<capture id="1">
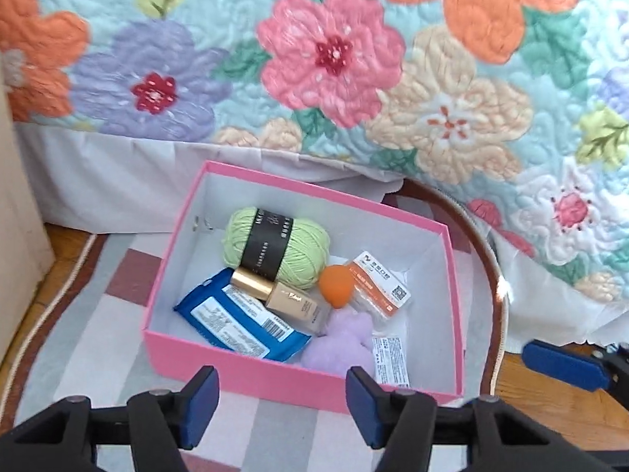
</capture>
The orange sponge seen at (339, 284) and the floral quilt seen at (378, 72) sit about 23 centimeters from each other.
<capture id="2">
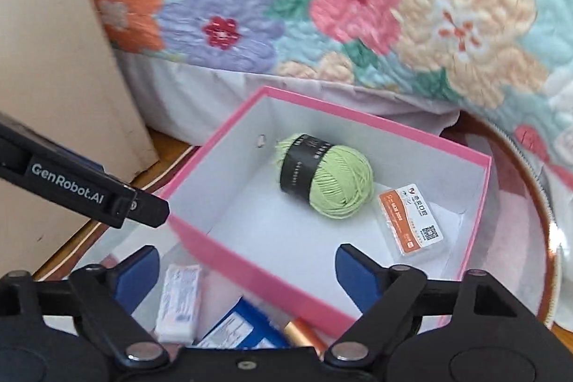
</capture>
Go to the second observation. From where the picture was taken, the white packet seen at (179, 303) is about 35 centimeters away.
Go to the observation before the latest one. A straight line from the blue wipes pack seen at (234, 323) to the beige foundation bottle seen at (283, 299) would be 6 centimeters long.
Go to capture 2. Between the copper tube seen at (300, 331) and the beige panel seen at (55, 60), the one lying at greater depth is the beige panel.
